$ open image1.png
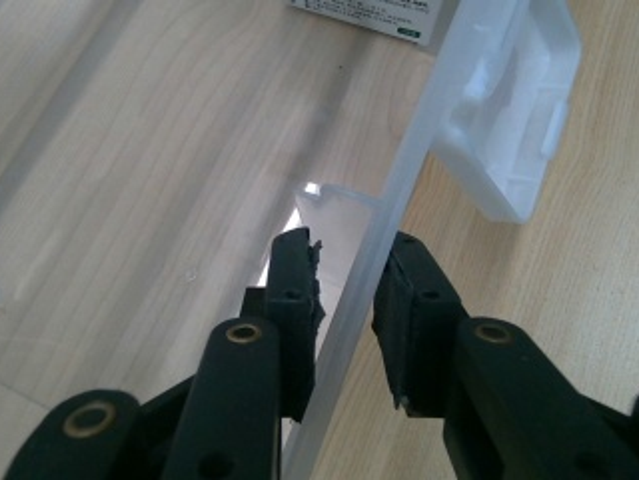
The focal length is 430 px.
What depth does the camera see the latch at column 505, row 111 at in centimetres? 10.9cm or so.
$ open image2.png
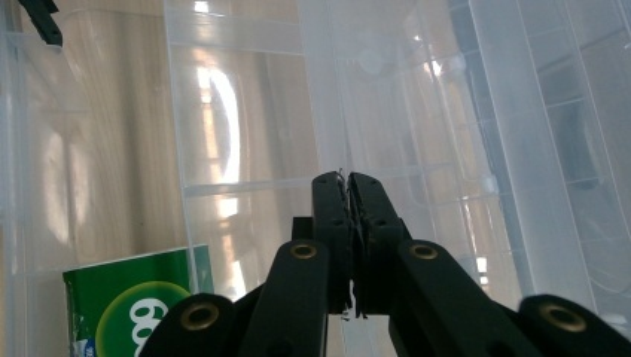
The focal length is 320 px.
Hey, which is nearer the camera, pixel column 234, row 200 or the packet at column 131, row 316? Looks like the packet at column 131, row 316.
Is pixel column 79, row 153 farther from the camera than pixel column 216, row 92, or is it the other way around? Pixel column 216, row 92 is more distant.
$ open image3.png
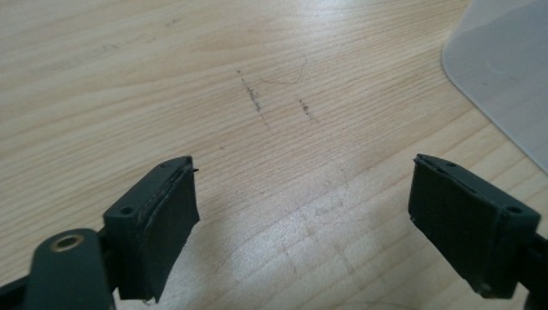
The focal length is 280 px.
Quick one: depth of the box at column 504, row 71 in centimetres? 14.6cm.
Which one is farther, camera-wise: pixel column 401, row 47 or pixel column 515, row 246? The more distant is pixel column 401, row 47.
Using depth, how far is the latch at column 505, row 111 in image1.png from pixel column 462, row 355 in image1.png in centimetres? Close to 6.8cm.
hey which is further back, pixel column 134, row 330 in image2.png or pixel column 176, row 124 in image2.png Pixel column 176, row 124 in image2.png is further away.
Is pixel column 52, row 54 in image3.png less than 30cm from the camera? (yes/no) Yes.
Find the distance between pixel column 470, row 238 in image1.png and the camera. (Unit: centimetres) Pixel column 470, row 238 in image1.png sits about 17.9cm away.
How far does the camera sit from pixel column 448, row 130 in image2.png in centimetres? Close to 40.6cm.
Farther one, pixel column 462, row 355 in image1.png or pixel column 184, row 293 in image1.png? Farther: pixel column 184, row 293 in image1.png
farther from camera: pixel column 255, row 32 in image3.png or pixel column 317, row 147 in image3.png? Pixel column 255, row 32 in image3.png is deeper.
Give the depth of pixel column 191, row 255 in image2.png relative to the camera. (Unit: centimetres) About 19.8cm.
